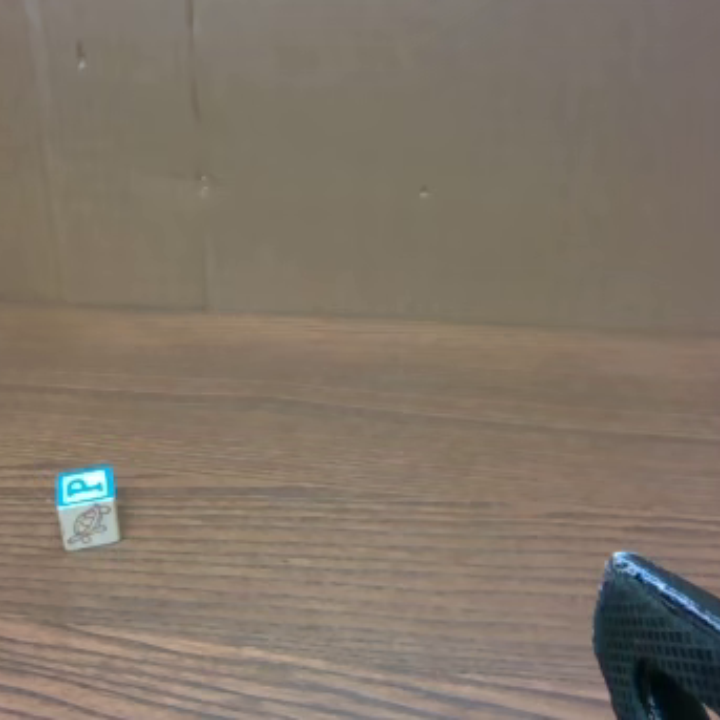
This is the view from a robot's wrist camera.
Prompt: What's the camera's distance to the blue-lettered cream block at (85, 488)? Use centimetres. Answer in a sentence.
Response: The camera depth at the blue-lettered cream block at (85, 488) is 36.5 cm.

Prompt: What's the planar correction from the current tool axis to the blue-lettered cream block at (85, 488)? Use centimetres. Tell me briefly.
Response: Shift 9.7 cm left and 15.3 cm down.

